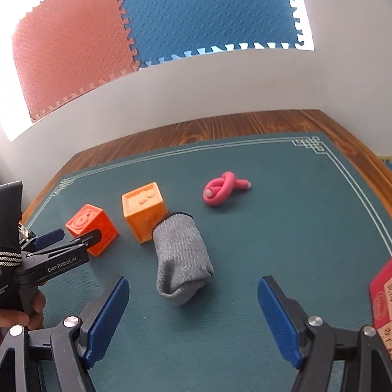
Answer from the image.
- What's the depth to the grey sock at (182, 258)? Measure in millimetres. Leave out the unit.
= 191
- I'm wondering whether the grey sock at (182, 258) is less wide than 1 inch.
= No.
